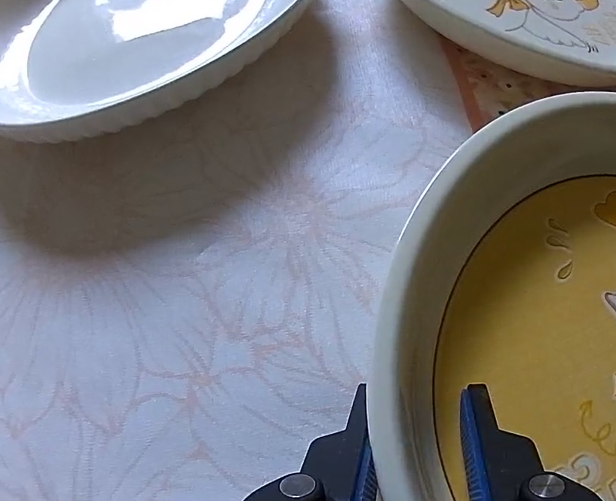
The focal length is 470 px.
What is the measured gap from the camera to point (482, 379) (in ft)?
0.394

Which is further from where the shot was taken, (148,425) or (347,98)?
(347,98)

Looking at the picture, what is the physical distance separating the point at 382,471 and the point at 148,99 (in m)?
0.126

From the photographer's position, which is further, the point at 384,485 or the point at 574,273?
the point at 574,273

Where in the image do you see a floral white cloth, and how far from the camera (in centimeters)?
[123, 310], 14.2 centimeters

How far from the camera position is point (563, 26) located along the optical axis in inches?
7.39

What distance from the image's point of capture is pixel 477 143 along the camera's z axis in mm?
117

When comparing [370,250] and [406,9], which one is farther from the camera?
[406,9]

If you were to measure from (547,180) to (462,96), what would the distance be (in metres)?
0.053

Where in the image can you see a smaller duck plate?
[530, 1]

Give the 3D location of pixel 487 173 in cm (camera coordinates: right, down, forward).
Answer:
(5.0, -2.2, 12.3)

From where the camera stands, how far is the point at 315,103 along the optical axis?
17.1 cm

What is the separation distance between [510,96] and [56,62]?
21.1cm

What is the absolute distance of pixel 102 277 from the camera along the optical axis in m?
0.146

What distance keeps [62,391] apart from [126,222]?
60 millimetres

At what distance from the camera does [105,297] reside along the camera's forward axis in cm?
14.4

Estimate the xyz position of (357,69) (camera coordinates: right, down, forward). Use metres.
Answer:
(0.017, -0.073, 0.178)

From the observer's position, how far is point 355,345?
0.441 feet

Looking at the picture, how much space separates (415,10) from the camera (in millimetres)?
171

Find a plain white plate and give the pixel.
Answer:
(145,8)
